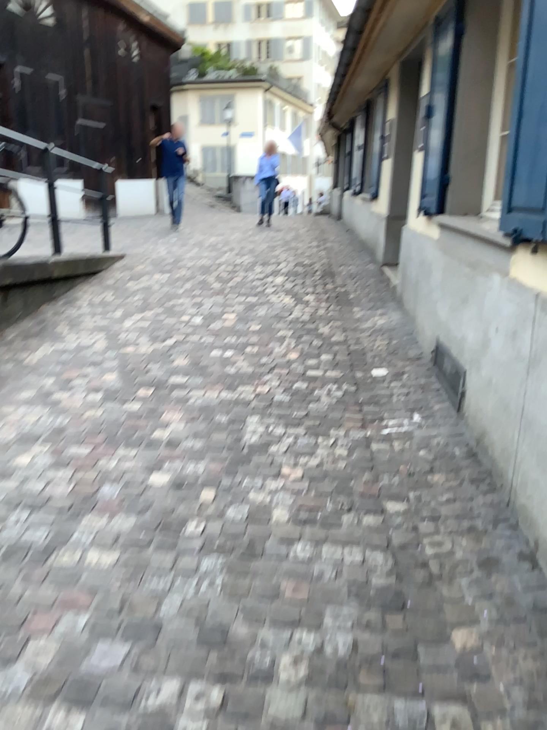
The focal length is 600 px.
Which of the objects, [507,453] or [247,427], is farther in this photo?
[247,427]

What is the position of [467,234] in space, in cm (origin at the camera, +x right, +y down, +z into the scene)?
(104, -65, 321)

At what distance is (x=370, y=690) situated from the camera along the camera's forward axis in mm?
1588

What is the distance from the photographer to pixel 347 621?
182 cm

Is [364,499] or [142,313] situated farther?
[142,313]

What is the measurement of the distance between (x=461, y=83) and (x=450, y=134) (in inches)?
11.1

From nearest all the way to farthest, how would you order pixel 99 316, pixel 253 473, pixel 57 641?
pixel 57 641, pixel 253 473, pixel 99 316

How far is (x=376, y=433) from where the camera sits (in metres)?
2.95

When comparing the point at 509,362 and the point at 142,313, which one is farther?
the point at 142,313

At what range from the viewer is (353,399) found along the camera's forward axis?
3.34 m

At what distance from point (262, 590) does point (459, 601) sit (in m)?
0.62

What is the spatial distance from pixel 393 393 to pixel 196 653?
2014mm

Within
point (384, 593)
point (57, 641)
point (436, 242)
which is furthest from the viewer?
point (436, 242)

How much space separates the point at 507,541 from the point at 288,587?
80 cm

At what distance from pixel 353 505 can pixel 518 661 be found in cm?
85

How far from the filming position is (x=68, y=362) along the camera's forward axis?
3766 millimetres

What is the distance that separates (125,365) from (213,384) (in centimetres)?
64

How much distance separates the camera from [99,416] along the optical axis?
10.1 ft

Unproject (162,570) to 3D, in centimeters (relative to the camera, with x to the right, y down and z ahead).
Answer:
(-37, 71, 201)

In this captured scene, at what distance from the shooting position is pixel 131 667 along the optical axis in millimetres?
1638

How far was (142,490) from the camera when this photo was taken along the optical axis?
2457mm

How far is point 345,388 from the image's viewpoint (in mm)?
3482

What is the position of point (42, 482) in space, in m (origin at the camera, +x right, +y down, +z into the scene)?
(-0.95, 0.52, 2.51)
